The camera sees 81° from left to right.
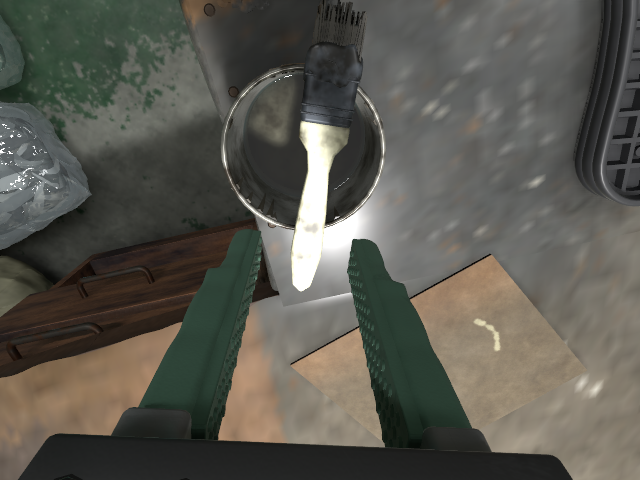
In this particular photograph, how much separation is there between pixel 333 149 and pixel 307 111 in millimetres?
23

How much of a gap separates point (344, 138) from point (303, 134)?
0.021 metres

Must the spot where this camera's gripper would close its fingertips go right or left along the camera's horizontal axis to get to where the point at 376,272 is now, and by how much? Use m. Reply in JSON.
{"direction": "right", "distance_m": 0.027}

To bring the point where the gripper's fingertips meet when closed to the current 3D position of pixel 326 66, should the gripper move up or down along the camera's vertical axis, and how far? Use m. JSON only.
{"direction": "up", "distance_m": 0.089}

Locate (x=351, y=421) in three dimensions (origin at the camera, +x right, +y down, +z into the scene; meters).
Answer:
(0.035, 0.199, 0.410)

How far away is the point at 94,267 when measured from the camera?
886 mm

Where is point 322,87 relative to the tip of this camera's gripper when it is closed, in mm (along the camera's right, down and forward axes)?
(8, -81, 17)

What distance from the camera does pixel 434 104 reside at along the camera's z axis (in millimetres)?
285

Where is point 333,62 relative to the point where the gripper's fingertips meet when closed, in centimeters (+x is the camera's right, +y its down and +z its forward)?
(1.3, -9.1, 1.2)

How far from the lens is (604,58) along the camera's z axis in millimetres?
268

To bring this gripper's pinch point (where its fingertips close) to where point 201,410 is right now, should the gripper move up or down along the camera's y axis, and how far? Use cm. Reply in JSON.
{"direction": "down", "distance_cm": 2.9}

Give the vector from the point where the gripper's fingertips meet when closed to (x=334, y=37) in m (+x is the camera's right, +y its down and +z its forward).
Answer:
(0.013, -0.102, 0.010)

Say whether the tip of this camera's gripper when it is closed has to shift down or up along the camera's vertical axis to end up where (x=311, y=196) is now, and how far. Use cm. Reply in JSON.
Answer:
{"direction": "up", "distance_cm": 2.9}

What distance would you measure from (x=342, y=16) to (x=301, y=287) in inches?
5.74

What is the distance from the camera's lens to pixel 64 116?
80.1 centimetres

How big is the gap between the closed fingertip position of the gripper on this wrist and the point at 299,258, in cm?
5.4

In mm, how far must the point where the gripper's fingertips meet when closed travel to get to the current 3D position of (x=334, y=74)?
88

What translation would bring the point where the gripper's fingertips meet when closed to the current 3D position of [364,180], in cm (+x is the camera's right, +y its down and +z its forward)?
(3.4, -4.3, 6.8)

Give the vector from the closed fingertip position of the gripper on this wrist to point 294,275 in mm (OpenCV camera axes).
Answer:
(-9, 16, 58)

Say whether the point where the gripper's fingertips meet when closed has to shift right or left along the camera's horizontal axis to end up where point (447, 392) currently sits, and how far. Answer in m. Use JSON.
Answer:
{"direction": "right", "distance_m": 0.036}
